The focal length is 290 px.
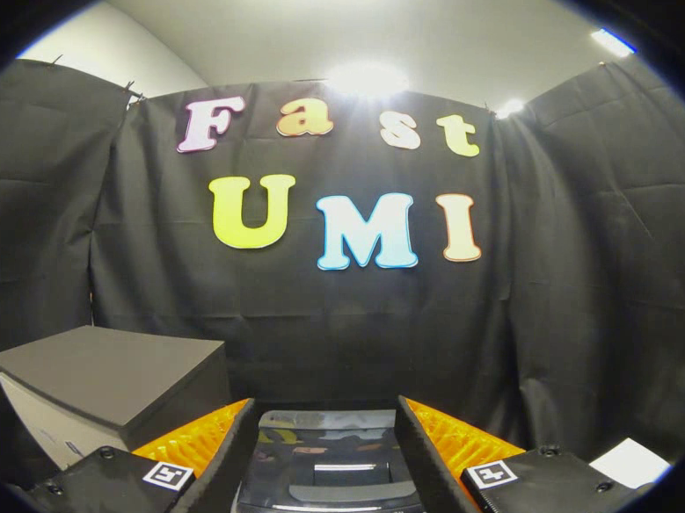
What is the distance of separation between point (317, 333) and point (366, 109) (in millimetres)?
1080

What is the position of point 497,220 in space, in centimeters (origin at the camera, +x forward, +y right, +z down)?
(105.7, 63.2, -18.9)

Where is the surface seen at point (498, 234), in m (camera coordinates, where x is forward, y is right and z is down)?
(1.044, 0.627, -0.122)

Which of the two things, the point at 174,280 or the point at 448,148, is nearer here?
the point at 174,280

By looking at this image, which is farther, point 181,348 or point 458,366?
point 458,366

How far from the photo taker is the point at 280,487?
299 mm

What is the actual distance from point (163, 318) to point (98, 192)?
2.076ft

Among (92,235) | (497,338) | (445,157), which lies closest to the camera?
(92,235)

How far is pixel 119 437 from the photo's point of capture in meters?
0.158

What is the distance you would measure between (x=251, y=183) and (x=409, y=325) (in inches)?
32.94

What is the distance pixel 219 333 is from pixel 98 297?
0.497 metres

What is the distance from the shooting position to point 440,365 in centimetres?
97.3

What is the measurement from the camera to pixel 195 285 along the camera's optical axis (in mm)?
918

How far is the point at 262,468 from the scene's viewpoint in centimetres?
35.1

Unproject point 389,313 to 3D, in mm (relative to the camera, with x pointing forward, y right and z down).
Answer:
(981, 165, 225)

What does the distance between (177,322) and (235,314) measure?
0.224 m

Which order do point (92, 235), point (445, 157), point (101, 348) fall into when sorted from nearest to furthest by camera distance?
1. point (101, 348)
2. point (92, 235)
3. point (445, 157)

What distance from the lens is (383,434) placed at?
463 millimetres

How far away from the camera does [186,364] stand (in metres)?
0.339

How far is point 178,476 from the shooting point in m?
0.049

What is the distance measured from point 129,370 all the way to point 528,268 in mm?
1163

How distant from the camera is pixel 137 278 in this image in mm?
832

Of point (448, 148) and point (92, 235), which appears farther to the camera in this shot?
point (448, 148)
